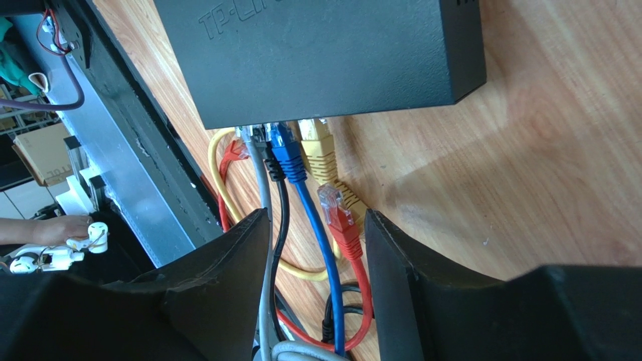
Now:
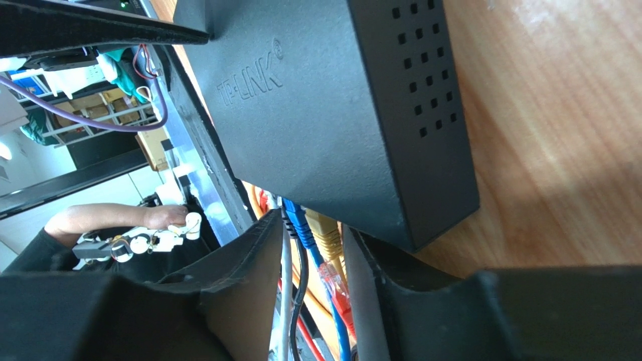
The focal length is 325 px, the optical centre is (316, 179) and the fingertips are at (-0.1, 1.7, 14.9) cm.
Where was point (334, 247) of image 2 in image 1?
[334, 170]
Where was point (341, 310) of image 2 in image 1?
[340, 227]
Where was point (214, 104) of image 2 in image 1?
[193, 42]
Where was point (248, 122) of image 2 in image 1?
[246, 46]
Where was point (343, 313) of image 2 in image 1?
[343, 230]
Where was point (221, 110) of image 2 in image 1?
[202, 47]
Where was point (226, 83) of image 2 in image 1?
[217, 10]
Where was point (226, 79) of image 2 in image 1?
[219, 5]
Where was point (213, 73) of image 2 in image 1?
[195, 5]
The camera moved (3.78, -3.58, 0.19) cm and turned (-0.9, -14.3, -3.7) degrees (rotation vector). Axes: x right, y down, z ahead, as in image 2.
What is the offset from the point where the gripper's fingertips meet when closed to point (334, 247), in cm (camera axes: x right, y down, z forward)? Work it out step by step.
Match in image 1: (334, 170)
Lens distortion: small
Without the rotation = (334, 170) rotated by (0.9, 14.3, 3.7) degrees = (419, 168)
Shift in x = 419 - 334 = 85 px
Pixels from centre = 419 - 316 = 103 px
Depth = (focal length * move right - pixels from centre * move ahead) / shift = (325 * 3.78 - 103 * 0.19) / 85 = (1228.5 - 19.57) / 85 = 1208.93 / 85 = 14.2 cm
Right of the camera = (x - centre x) * depth / focal length = (334 - 316) * 14.2 / 325 = 0.8 cm
Down from the camera = (y - centre y) * depth / focal length = (247 - 179) * 14.2 / 325 = 3.0 cm
From the fingertips = (right, down, depth) - fingertips = (0.8, 3.0, 14.2) - (-0.1, 1.7, 14.9) = (0.9, 1.3, -0.7) cm
Would the fingertips close on that exact spot? yes
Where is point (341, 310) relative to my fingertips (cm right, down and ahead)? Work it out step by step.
Match in image 1: (340, 227)
Lens distortion: small
Without the rotation = (340, 227) rotated by (0.9, 14.3, 3.7) degrees = (421, 228)
Shift in y = 228 - 310 = -82 px
Pixels from centre = 228 - 179 = 49 px
Depth = (focal length * move down - pixels from centre * move ahead) / shift = (325 * (-3.58) - 49 * 0.19) / (-82) = (-1163.5 - 9.31) / (-82) = -1172.81 / (-82) = 14.3 cm
Right of the camera = (x - centre x) * depth / focal length = (341 - 316) * 14.3 / 325 = 1.1 cm
Down from the camera = (y - centre y) * depth / focal length = (310 - 179) * 14.3 / 325 = 5.8 cm
From the fingertips = (right, down, depth) - fingertips = (1.1, 5.8, 14.3) - (-0.1, 1.7, 14.9) = (1.2, 4.1, -0.6) cm
Would the fingertips close on that exact spot? no
